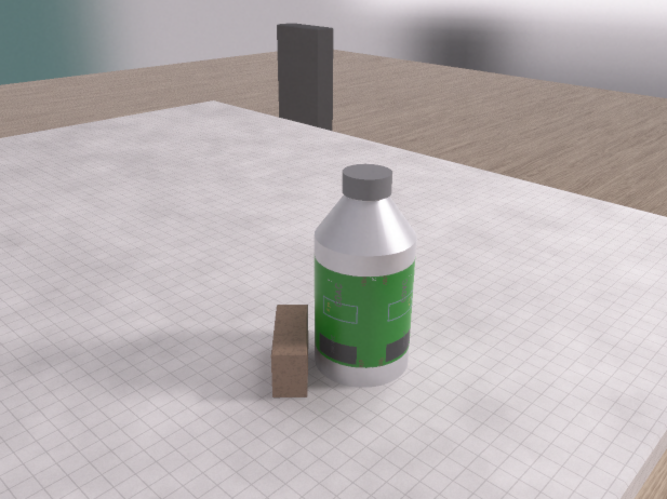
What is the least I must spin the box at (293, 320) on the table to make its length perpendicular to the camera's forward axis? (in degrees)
89°
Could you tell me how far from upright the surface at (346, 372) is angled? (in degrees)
0°
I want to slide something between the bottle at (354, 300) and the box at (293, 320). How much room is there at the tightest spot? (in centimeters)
0.4 centimetres
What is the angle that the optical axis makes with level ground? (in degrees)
25°
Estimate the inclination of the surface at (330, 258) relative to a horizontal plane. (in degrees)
90°
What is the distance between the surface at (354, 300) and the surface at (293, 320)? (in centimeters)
5.5 centimetres
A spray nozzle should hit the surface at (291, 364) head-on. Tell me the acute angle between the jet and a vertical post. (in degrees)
90°
